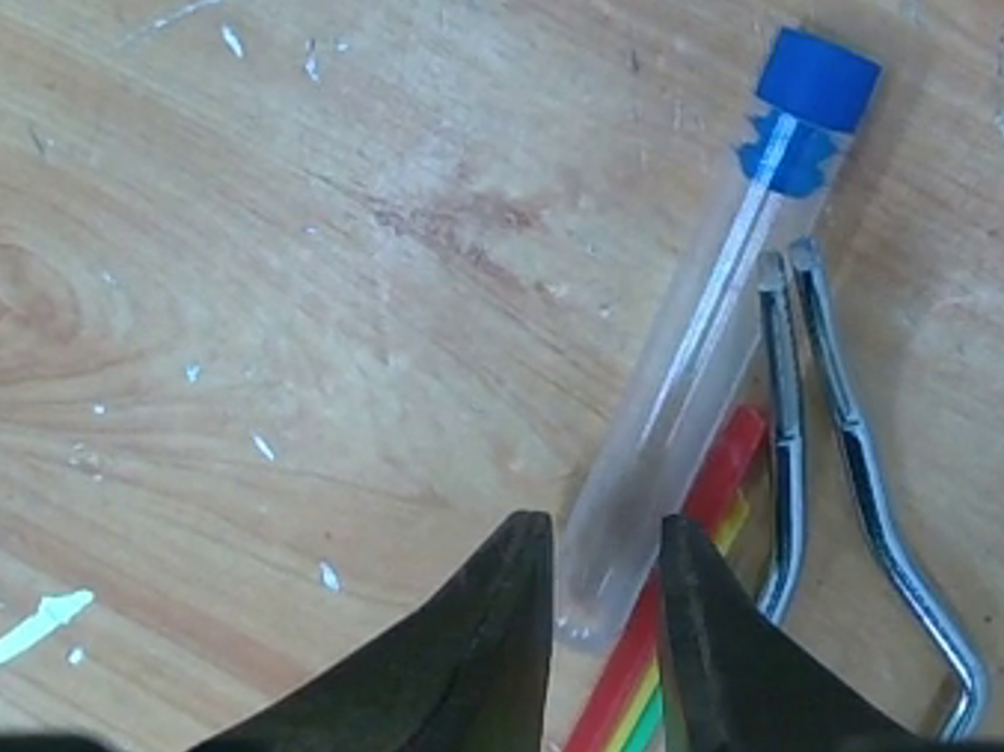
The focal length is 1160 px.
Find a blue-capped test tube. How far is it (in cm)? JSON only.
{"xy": [818, 87], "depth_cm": 13.1}
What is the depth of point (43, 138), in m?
0.153
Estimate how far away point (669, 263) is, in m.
0.146
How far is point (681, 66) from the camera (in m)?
0.139
